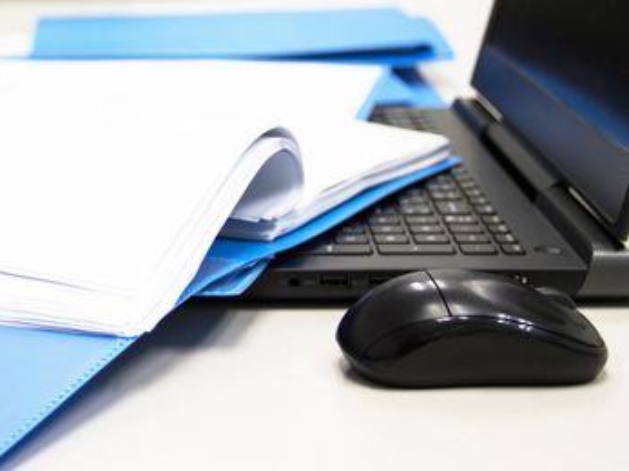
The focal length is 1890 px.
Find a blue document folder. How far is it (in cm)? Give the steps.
Position in the image: (247, 35)
Endpoints: (37, 35), (446, 42)
Size in the image = sqrt((446 - 37)^2 + (42 - 35)^2) = 409 px
Physical size ≈ 28.7 cm
Distance = focal length * physical size / size in the image = 1890 * 28.7 / 409 = 132.6 cm
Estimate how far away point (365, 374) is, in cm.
71.6
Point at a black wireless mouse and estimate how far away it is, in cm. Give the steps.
Position in the image: (468, 334)
Endpoints: (339, 326), (604, 343)
Size in the image = sqrt((604 - 339)^2 + (343 - 326)^2) = 266 px
Physical size ≈ 9.9 cm
Distance = focal length * physical size / size in the image = 1890 * 9.9 / 266 = 70.3 cm
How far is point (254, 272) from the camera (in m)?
0.78
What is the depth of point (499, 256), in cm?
80.2
